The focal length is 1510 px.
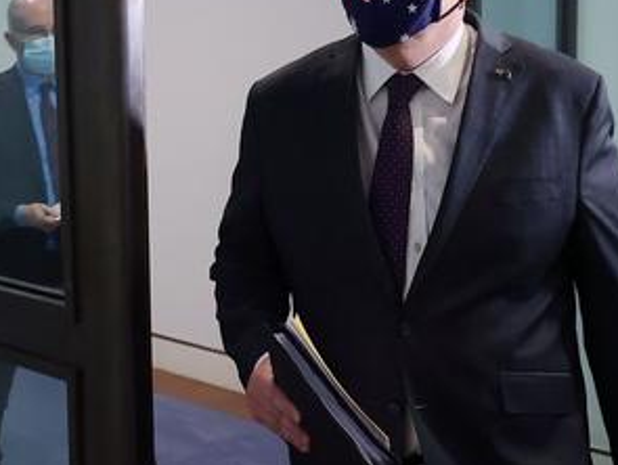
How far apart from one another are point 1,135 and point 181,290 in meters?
3.28

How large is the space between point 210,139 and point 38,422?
10.5 ft

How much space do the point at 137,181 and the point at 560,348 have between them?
1.82 ft

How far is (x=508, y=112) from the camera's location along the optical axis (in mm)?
1753

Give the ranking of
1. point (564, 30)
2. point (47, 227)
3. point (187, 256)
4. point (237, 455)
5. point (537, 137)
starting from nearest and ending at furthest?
point (537, 137)
point (47, 227)
point (564, 30)
point (237, 455)
point (187, 256)

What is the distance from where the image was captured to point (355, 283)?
180 centimetres

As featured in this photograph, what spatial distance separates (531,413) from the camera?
1744 mm

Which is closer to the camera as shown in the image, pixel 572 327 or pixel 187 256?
pixel 572 327

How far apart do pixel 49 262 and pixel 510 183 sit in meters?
0.70

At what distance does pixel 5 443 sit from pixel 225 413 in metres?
2.64

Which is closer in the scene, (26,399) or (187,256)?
(26,399)

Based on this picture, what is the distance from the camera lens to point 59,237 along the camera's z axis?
204 cm

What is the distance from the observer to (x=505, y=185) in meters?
1.72

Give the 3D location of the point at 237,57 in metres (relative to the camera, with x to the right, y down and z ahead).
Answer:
(-0.24, -0.60, 5.20)

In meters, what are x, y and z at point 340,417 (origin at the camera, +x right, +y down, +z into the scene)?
(0.04, 0.21, 1.72)

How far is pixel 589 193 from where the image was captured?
1.73m

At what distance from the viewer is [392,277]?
1.78 m

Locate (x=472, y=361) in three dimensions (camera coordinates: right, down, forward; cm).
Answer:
(19, 15, 173)

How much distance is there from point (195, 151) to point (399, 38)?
3.63m

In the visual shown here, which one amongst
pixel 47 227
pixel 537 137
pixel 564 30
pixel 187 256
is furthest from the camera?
pixel 187 256

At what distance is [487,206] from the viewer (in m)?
1.72

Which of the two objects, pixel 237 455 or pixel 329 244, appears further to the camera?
pixel 237 455

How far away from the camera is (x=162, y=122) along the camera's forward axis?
555cm
